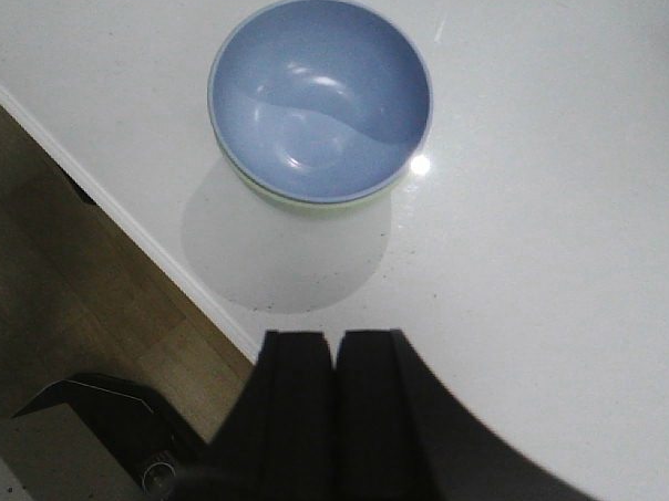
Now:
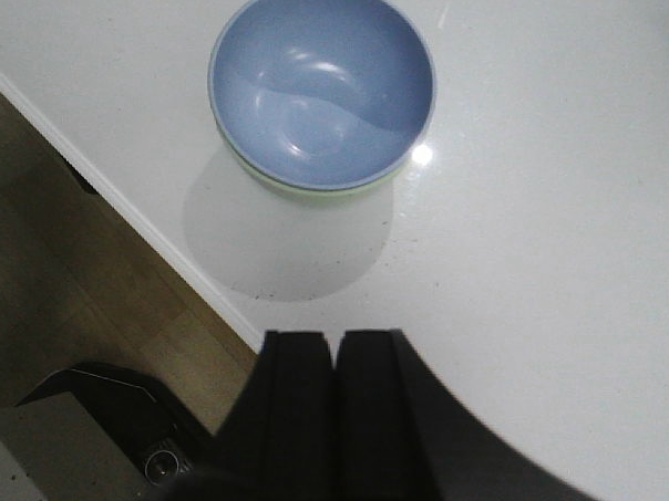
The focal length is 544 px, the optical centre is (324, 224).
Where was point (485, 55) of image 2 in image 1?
[482, 69]
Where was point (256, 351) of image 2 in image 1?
[254, 359]
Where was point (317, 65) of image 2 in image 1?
[315, 79]
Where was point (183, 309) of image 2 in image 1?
[181, 319]
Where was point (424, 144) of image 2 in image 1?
[422, 156]
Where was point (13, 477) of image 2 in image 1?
[10, 489]
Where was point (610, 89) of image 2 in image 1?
[605, 102]
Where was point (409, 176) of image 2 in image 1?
[407, 188]
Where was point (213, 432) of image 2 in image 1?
[210, 441]
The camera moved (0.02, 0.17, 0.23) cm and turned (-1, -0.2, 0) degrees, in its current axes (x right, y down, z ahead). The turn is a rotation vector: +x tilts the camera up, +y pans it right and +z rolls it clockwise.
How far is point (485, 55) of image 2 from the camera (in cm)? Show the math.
Match in image 1: (482, 69)
Lens distortion: small
Corrected for the turn = (482, 69) rotated by (1, 0.2, 0) degrees = (485, 59)
Parallax in y = 59 − 55 = 4 px, too small to triangulate
Depth by eye ≈ 43.1 cm
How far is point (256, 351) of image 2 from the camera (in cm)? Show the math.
Match in image 1: (254, 359)
Lens distortion: small
Corrected for the turn = (254, 359) rotated by (1, 0.2, 0) degrees = (256, 349)
Parallax in y = 349 − 351 = -2 px, too small to triangulate
Depth by eye ≈ 33.2 cm
